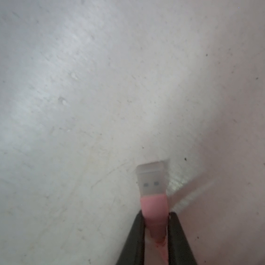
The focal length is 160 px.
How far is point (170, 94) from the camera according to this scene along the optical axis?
0.085m

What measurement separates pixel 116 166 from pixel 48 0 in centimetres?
8.0

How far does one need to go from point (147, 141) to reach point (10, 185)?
0.072 metres

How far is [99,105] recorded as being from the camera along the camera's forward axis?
85 millimetres

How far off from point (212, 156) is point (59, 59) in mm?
97

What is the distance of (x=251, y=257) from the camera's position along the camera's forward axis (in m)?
0.110

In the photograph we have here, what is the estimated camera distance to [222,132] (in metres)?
0.091

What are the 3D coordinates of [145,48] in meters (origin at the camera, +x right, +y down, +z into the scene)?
(0.007, -0.041, 0.081)

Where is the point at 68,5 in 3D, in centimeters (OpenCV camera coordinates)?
(-2.8, -5.4, 7.7)

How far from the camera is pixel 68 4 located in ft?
0.252

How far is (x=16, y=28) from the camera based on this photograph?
0.078m

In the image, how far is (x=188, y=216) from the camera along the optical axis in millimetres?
100

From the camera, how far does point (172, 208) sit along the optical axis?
0.099m

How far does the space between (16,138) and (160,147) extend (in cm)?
7.2

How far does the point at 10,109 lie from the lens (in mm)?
84

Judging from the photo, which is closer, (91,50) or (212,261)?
(91,50)

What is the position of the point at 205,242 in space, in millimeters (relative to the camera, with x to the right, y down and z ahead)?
(52, 73, 105)

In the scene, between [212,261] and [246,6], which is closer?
[246,6]

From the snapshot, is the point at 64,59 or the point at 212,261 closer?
the point at 64,59

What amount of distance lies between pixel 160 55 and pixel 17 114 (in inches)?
2.94

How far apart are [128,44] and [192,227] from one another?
0.368 feet
